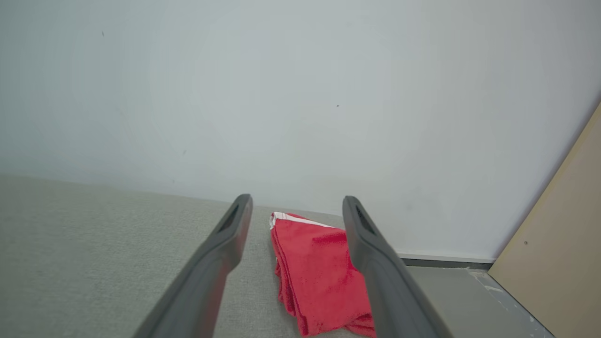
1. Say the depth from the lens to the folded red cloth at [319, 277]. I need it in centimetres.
Around 26.4 centimetres.
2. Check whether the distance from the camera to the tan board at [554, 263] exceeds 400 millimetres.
Yes
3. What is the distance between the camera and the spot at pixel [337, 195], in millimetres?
About 715 millimetres.
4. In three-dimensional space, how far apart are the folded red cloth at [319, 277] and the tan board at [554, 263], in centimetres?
Straight line: 108.4 centimetres.
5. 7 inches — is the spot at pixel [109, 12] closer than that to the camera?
No
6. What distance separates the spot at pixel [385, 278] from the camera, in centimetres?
About 6.9 centimetres from the camera.
